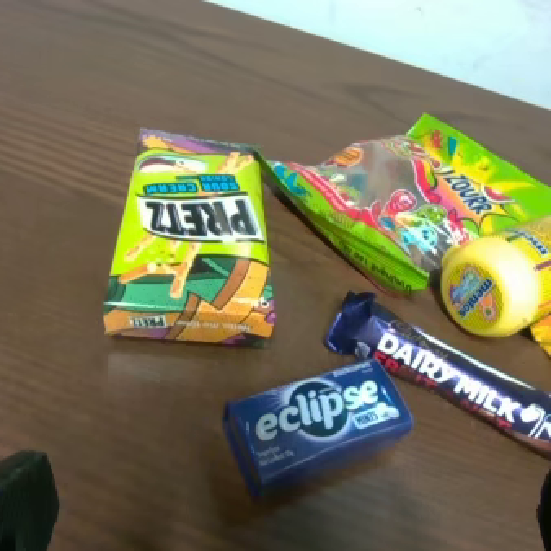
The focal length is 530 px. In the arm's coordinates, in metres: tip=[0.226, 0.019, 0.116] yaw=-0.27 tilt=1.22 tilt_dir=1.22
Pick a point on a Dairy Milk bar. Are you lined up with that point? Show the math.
Dairy Milk bar: pixel (470, 388)
Spot straight below the gripper: below the image
Error right in the image: about 0.112 m
Error up in the image: about 0.103 m
Image right, in the arm's axes = (cos(yaw), sin(yaw)) = (cos(-0.27), sin(-0.27)) = (0.964, -0.267)
Image up, in the arm's axes = (-sin(yaw), cos(yaw)) = (0.267, 0.964)
Move = error right * image right + error up * image up = 0.112 * (0.964, -0.267) + 0.103 * (0.267, 0.964) = (0.135, 0.069) m
Target = tip + move = (0.226, 0.019) + (0.135, 0.069) = (0.361, 0.088) m
Distance to move = sqrt(0.135^2 + 0.069^2) = 0.152 m
Lined up (within 0.02 m)? 0.152 >= 0.02, so no
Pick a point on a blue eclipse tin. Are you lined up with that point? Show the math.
Blue eclipse tin: pixel (315, 427)
Spot straight below the gripper: below the image
Error right in the image: about 0.033 m
Error up in the image: about 0.070 m
Image right, in the arm's axes = (cos(yaw), sin(yaw)) = (cos(-0.27), sin(-0.27)) = (0.964, -0.267)
Image up, in the arm's axes = (-sin(yaw), cos(yaw)) = (0.267, 0.964)
Move = error right * image right + error up * image up = 0.033 * (0.964, -0.267) + 0.070 * (0.267, 0.964) = (0.051, 0.059) m
Target = tip + move = (0.226, 0.019) + (0.051, 0.059) = (0.277, 0.078) m
Distance to move = sqrt(0.051^2 + 0.059^2) = 0.078 m
Lined up (within 0.02 m)? 0.078 >= 0.02, so no
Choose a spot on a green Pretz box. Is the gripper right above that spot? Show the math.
Green Pretz box: pixel (189, 242)
Spot straight below the gripper: below the image
Error right in the image: about -0.032 m
Error up in the image: about 0.160 m
Image right, in the arm's axes = (cos(yaw), sin(yaw)) = (cos(-0.27), sin(-0.27)) = (0.964, -0.267)
Image up, in the arm's axes = (-sin(yaw), cos(yaw)) = (0.267, 0.964)
Move = error right * image right + error up * image up = -0.032 * (0.964, -0.267) + 0.160 * (0.267, 0.964) = (0.012, 0.163) m
Target = tip + move = (0.226, 0.019) + (0.012, 0.163) = (0.238, 0.182) m
Distance to move = sqrt(0.012^2 + 0.163^2) = 0.163 m
Lined up (within 0.02 m)? 0.163 >= 0.02, so no
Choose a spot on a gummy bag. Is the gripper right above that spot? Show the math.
Gummy bag: pixel (396, 194)
Spot straight below the gripper: below the image
Error right in the image: about 0.090 m
Error up in the image: about 0.241 m
Image right, in the arm's axes = (cos(yaw), sin(yaw)) = (cos(-0.27), sin(-0.27)) = (0.964, -0.267)
Image up, in the arm's axes = (-sin(yaw), cos(yaw)) = (0.267, 0.964)
Move = error right * image right + error up * image up = 0.090 * (0.964, -0.267) + 0.241 * (0.267, 0.964) = (0.151, 0.208) m
Target = tip + move = (0.226, 0.019) + (0.151, 0.208) = (0.377, 0.227) m
Distance to move = sqrt(0.151^2 + 0.208^2) = 0.257 m
Lined up (within 0.02 m)? 0.257 >= 0.02, so no
